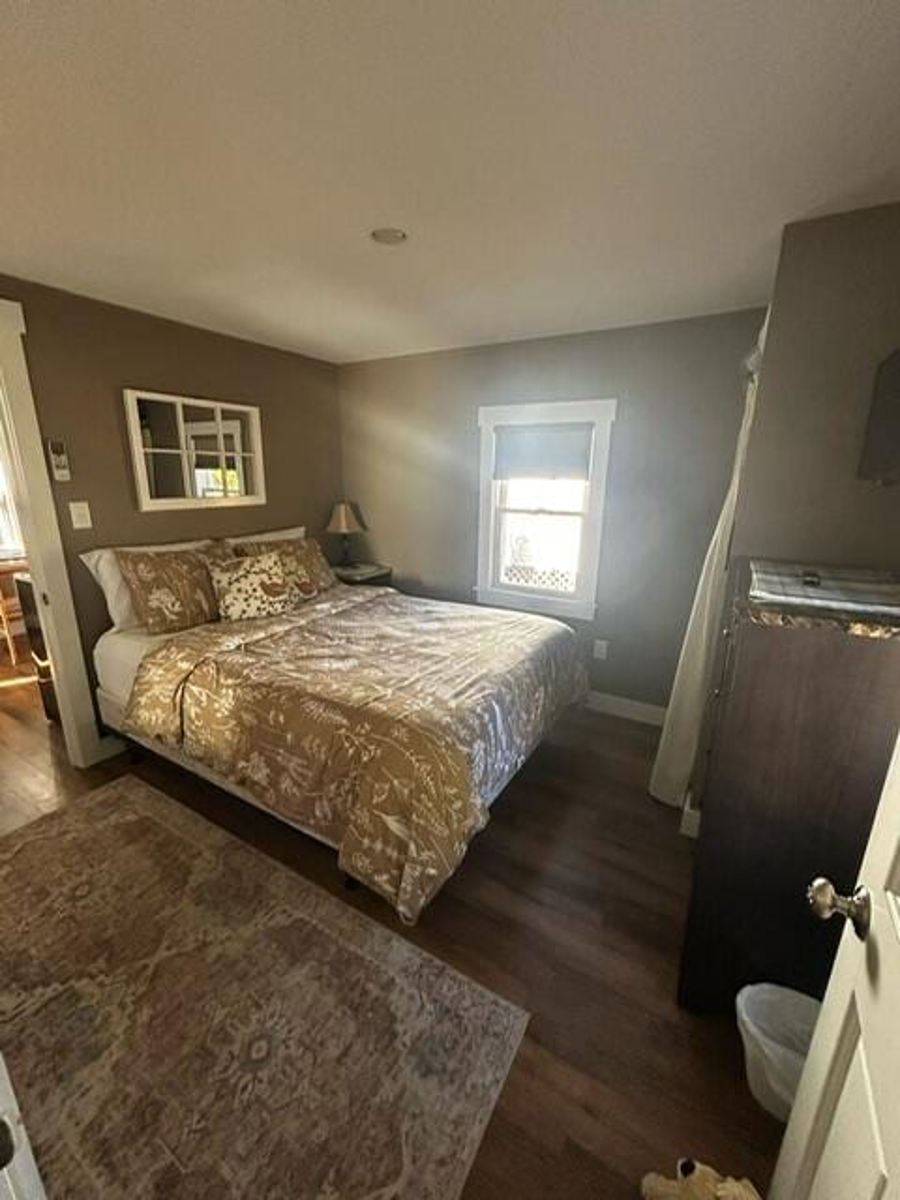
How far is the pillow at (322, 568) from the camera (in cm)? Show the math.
Edge pixels: (305, 539), (329, 589)
Real span ≈ 37.0 cm
Apparent span = √((329 - 305)² + (589 - 539)²) = 55 px
Focal length ≈ 480 px
Depth = focal length × real span / apparent span = 480 × 37.0 / 55 = 322.9 cm
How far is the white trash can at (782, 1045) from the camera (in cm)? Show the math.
Edge pixels: (795, 990), (762, 1109)
Real span ≈ 28.1 cm
Apparent span = √((795 - 762)² + (1109 - 990)²) = 123 px
Depth = focal length × real span / apparent span = 480 × 28.1 / 123 = 109.7 cm
